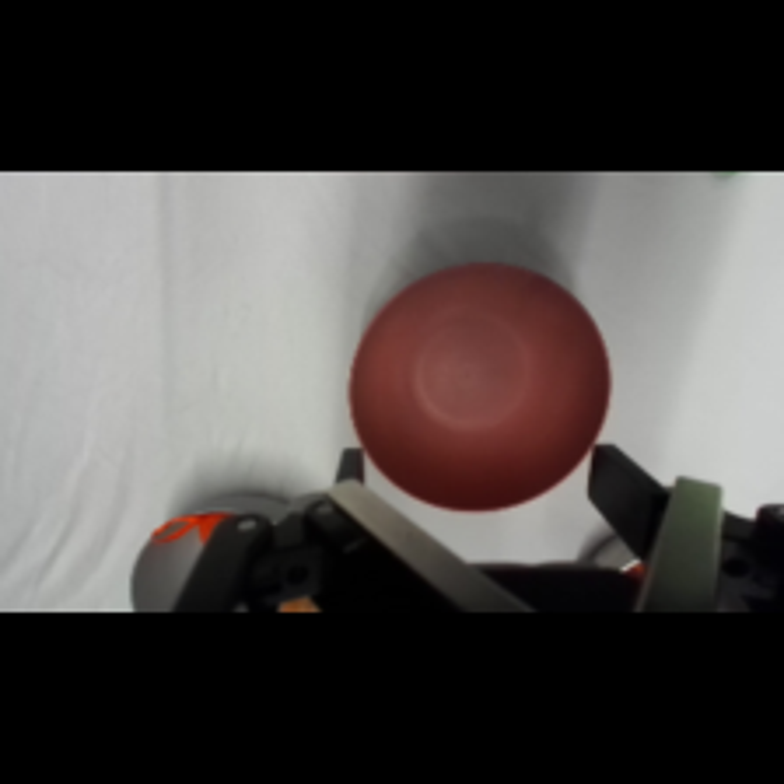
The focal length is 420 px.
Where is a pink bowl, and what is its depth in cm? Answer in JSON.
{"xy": [477, 386], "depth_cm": 33.9}
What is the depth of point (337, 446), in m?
0.366
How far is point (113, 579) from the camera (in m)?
0.416
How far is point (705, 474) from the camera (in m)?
0.354
